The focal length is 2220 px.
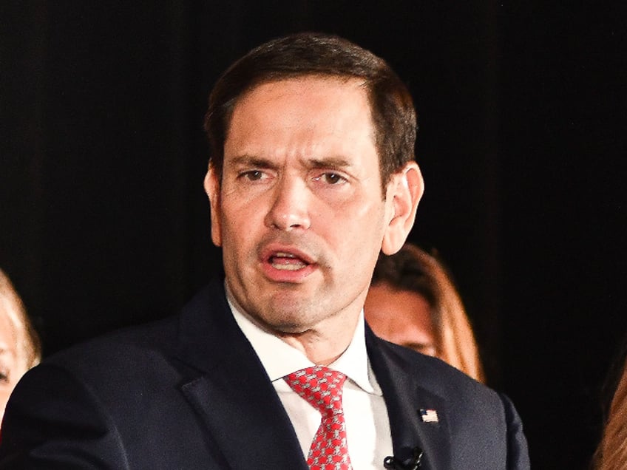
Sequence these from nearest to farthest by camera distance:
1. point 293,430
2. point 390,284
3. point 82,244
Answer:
point 293,430, point 82,244, point 390,284

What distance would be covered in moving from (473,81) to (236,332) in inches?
111

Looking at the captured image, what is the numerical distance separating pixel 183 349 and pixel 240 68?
783 mm

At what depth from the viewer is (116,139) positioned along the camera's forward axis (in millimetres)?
6707

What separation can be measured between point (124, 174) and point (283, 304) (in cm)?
198

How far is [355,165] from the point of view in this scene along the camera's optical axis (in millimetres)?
5125

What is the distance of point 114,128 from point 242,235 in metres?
1.82

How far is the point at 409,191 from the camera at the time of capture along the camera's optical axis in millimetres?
5633

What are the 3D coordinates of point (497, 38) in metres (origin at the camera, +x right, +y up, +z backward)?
(0.63, 0.67, -7.64)

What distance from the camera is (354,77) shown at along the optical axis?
5.28m

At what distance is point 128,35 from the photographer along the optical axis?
6.78 meters

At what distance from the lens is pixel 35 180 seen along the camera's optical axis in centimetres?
637

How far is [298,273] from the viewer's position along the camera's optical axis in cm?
488

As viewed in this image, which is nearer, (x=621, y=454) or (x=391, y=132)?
(x=391, y=132)

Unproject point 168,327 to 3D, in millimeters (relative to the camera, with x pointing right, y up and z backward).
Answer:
(-329, -210, -5066)

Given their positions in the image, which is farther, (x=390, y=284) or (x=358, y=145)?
(x=390, y=284)

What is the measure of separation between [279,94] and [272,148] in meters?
0.18

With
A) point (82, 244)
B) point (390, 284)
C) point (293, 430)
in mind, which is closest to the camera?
point (293, 430)

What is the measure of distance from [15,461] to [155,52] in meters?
2.73

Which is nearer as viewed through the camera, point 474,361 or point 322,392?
point 322,392

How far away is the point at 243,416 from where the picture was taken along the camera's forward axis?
4.71 m

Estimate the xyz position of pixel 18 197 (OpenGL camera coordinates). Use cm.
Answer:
(-84, 11, -632)

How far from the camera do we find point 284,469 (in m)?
4.57
